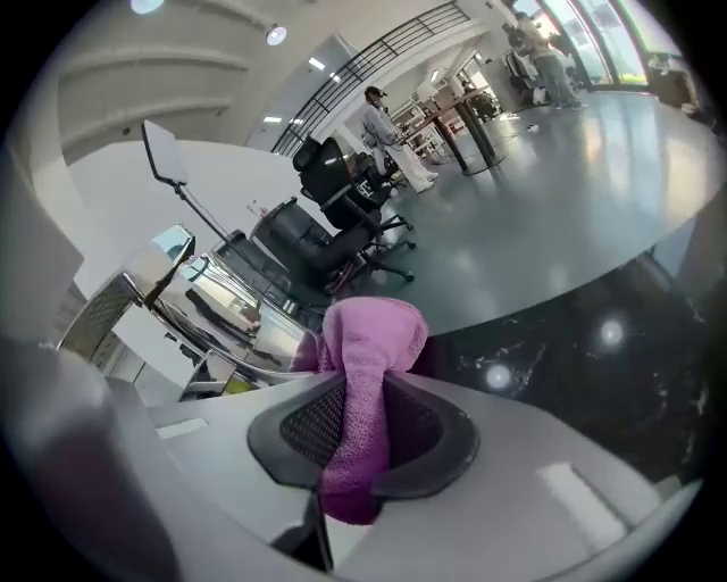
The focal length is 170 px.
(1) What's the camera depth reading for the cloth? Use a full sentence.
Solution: The cloth lies at roughly 3.7 inches from the camera.
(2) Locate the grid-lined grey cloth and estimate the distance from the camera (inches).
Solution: I can't tell, because I don't see any grid-lined grey cloth.
